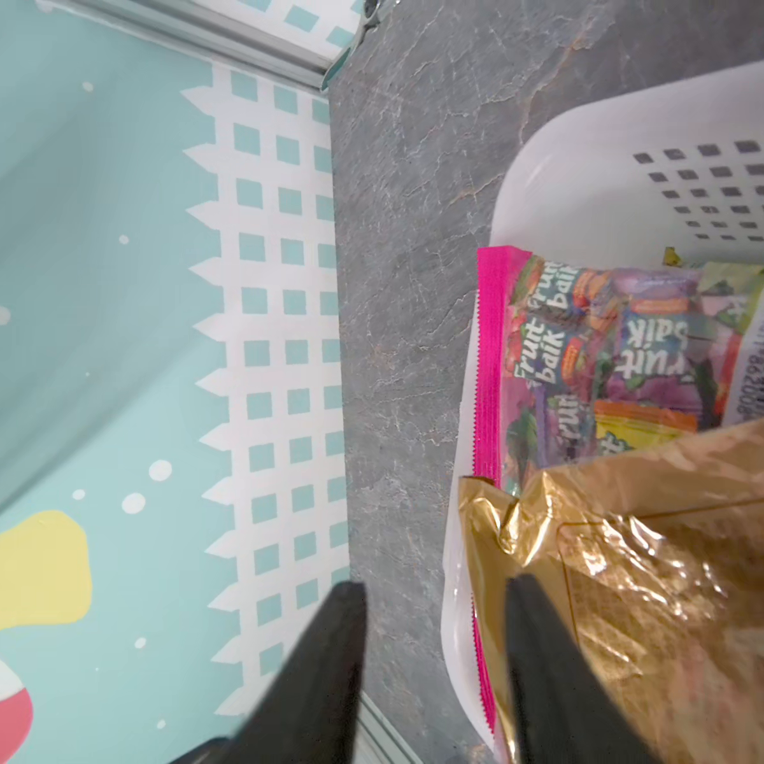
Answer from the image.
The white basket @ [594, 131] on the left side of the tool? (yes/no)
no

how far is the white basket @ [594, 131] off the gripper line vertically in the hand cam
A rough figure will do. Tell me briefly.
Jog 9 centimetres up.

Would moving the gripper 27 centimetres in its pointing direction leave it still before the white basket @ [594, 131]? (yes/no)
no

